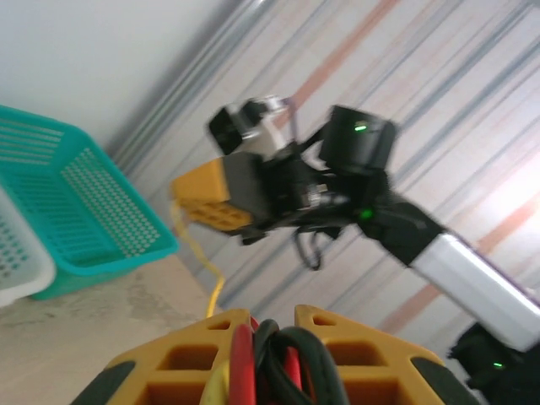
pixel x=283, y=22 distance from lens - 808 mm
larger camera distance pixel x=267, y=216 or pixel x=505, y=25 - Pixel x=505, y=25
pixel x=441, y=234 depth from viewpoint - 338 mm
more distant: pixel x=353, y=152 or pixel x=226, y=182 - Pixel x=353, y=152
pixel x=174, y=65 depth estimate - 880 mm
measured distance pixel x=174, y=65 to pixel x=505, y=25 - 777 mm
